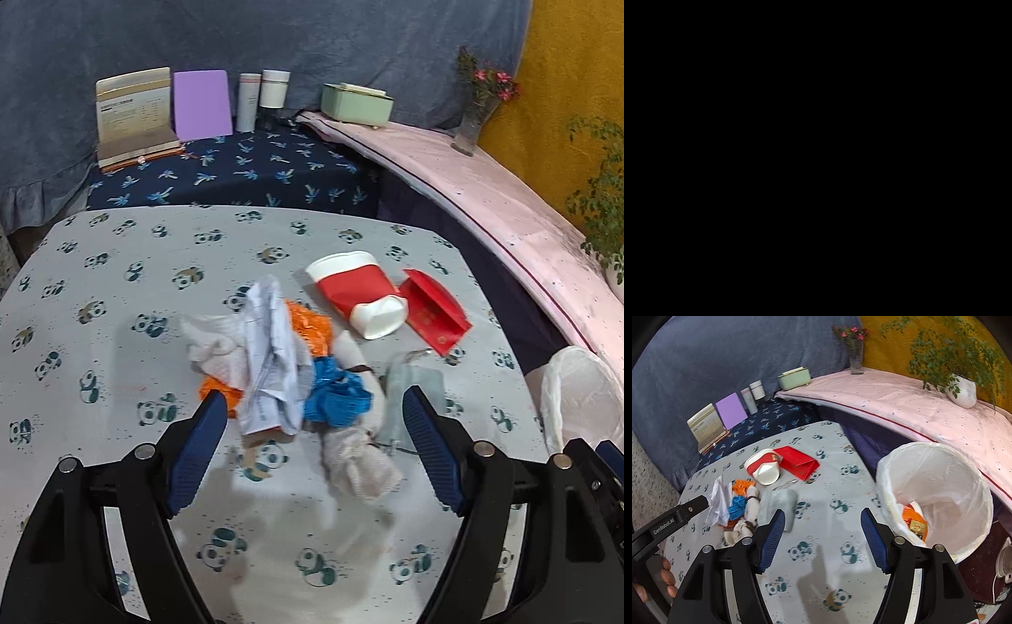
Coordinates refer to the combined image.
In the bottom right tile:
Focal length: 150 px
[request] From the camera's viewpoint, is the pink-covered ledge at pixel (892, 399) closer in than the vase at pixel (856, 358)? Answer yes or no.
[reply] Yes
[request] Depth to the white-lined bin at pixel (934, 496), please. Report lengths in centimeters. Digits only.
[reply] 32.8
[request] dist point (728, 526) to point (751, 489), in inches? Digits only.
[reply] 3.9
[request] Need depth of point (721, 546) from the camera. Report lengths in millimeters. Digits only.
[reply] 220
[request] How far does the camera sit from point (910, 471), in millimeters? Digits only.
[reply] 317
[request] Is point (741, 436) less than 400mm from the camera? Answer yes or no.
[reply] No
